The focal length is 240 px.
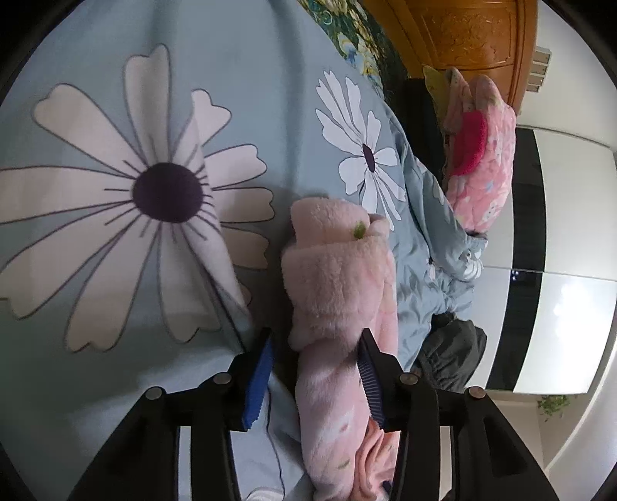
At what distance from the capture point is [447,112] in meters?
0.41

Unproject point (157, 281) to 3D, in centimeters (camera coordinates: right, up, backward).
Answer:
(-6.5, -0.5, -8.5)

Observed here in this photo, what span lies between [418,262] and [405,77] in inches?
24.45

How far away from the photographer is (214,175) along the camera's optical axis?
106 mm

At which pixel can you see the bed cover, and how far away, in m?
(115, 192), 0.065 m

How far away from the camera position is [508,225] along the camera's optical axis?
1.20 m

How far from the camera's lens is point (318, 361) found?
0.407 ft

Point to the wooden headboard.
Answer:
(474, 34)

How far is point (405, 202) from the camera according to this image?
38.0cm

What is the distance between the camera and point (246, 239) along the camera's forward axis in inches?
5.14

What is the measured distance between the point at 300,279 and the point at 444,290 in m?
0.68

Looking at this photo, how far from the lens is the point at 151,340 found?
83mm

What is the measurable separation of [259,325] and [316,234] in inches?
2.54

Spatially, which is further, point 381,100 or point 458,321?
point 458,321

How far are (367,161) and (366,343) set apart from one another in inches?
9.42

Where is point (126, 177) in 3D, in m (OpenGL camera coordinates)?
(-0.073, 0.036, -0.067)

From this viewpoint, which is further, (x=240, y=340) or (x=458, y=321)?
(x=458, y=321)

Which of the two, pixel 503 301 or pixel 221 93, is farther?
pixel 503 301

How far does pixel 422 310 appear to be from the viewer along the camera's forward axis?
0.42m
